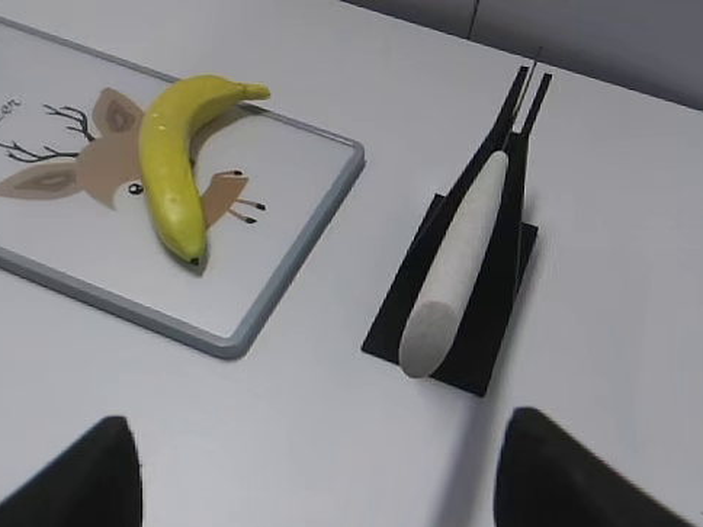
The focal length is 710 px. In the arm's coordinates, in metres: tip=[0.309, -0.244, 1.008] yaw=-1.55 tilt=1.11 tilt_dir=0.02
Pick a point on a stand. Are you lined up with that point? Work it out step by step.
Stand: pixel (494, 312)
Spot straight below the gripper: below the picture
Gap right in the picture ≈ 0.113 m
Gap up in the picture ≈ 0.230 m
Picture right, in the arm's axes = (cos(yaw), sin(yaw)) = (cos(-1.55), sin(-1.55)) = (0.021, -1.000)
Picture up, in the arm's axes = (-sin(yaw), cos(yaw)) = (1.000, 0.021)
Move = gap right * picture right + gap up * picture up = 0.113 * (0.021, -1.000) + 0.230 * (1.000, 0.021) = (0.232, -0.108) m
New position = tip + move = (0.309, -0.244) + (0.232, -0.108) = (0.541, -0.352) m
Distance to move = sqrt(0.232^2 + (-0.108)^2) = 0.256 m
Lined up (within 0.02 m)? 0.256 >= 0.02, so no
